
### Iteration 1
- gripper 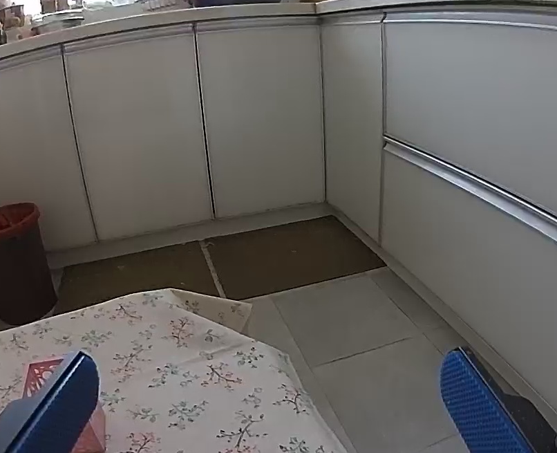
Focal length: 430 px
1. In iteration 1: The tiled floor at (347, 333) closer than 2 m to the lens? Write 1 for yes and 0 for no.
1
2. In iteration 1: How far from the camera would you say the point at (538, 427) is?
0.071 m

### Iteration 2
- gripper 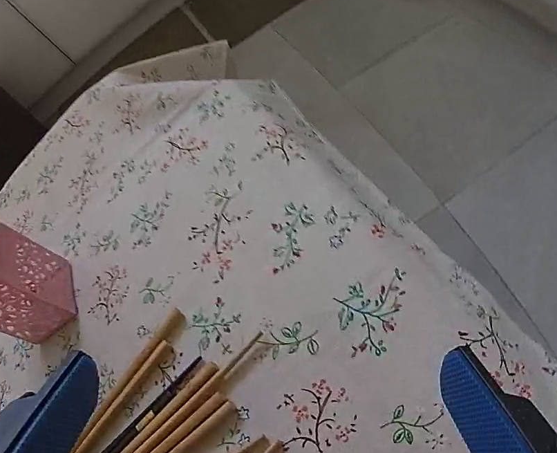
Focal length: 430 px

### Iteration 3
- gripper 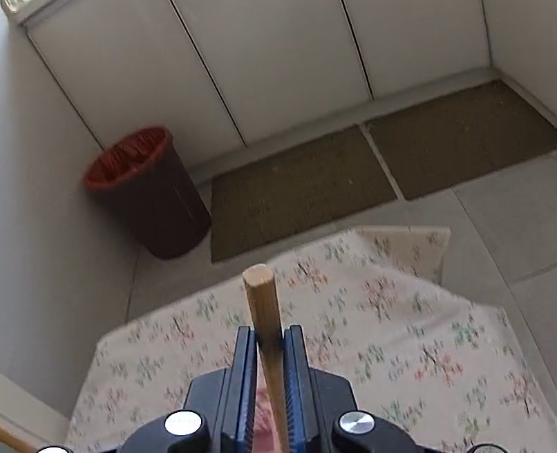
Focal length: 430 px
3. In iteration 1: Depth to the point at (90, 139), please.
1.191 m
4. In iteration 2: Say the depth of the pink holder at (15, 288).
0.303 m

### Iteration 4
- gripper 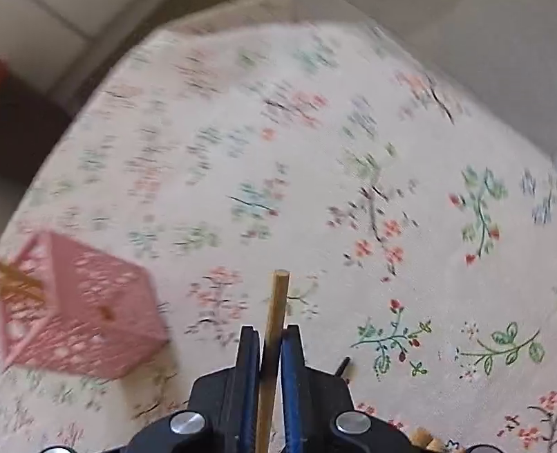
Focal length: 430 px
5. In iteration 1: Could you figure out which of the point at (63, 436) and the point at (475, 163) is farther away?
the point at (475, 163)
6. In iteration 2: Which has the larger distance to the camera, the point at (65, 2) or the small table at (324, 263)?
the point at (65, 2)
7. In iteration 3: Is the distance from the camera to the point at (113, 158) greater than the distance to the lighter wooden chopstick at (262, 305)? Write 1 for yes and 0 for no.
1
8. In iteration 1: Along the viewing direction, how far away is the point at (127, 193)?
1.298 m
